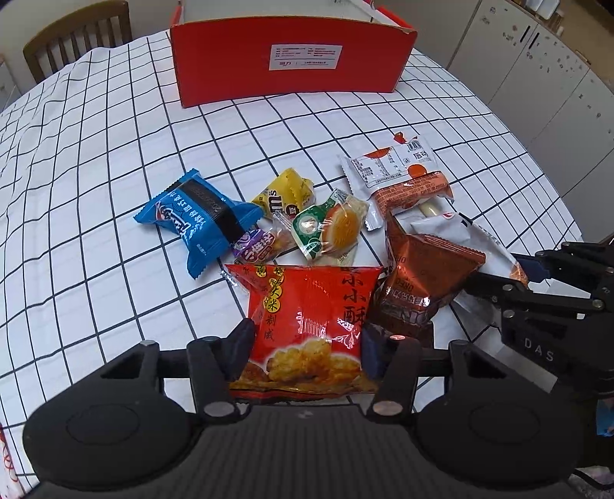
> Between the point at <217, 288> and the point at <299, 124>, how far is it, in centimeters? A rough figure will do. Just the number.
19
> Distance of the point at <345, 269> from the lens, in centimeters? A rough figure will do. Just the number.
15
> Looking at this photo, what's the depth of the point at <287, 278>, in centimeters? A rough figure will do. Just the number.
15
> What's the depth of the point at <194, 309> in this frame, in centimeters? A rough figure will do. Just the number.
19
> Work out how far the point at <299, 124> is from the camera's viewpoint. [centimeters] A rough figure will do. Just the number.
28
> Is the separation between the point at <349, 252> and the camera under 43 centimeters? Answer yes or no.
yes
